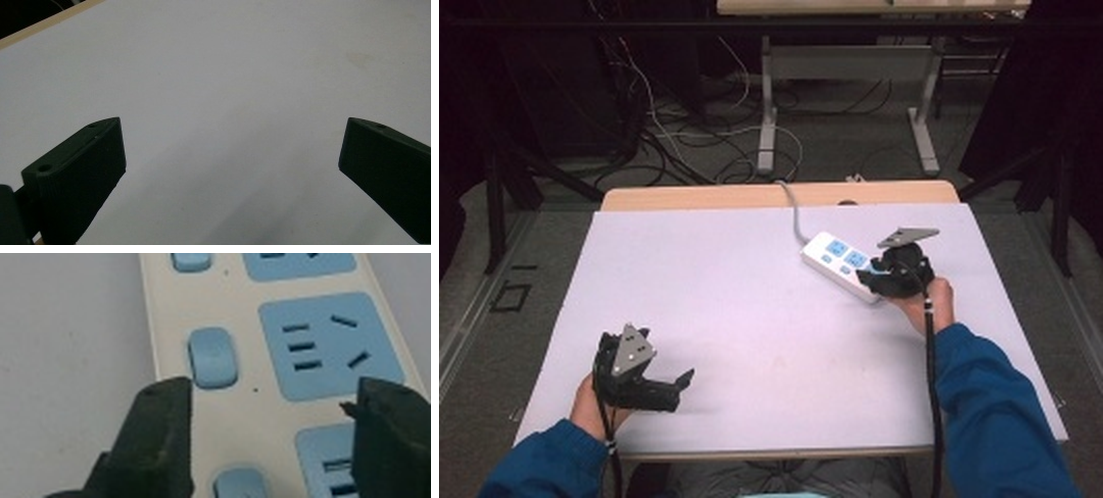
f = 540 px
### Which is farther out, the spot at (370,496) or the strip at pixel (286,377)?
the strip at pixel (286,377)

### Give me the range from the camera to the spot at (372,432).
88 mm

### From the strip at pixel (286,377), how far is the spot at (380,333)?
31 mm

